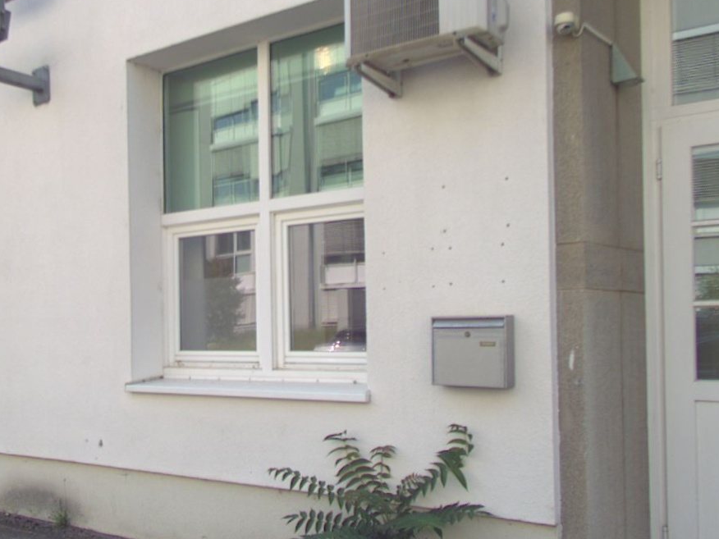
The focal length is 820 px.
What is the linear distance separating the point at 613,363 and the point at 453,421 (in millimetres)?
744

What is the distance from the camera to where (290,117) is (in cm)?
495

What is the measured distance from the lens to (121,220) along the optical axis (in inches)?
205

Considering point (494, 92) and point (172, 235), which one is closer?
point (494, 92)

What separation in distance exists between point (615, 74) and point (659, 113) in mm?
600

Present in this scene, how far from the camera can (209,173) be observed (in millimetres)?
5323

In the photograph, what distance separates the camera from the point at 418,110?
426cm

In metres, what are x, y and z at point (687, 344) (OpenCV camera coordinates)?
(1.58, 0.37, 4.41)

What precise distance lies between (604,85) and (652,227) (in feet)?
2.85

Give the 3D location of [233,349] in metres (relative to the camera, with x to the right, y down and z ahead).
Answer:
(-0.81, 0.50, 5.18)

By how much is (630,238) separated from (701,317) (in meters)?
0.58

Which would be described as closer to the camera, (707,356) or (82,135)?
(707,356)

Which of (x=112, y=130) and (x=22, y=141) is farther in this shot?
(x=22, y=141)

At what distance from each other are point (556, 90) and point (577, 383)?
1269mm

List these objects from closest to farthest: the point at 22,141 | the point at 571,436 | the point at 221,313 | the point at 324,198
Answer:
the point at 571,436
the point at 324,198
the point at 221,313
the point at 22,141

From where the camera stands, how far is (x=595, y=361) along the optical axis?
384 cm

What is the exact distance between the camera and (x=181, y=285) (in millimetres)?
5444

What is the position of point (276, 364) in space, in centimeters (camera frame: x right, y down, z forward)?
(-51, 56, 498)

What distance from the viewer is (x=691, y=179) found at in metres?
4.45

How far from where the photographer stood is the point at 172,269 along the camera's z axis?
5460 mm

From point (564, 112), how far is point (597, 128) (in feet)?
0.52

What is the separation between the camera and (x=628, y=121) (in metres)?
4.17

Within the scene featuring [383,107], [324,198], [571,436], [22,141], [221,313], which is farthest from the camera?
[22,141]
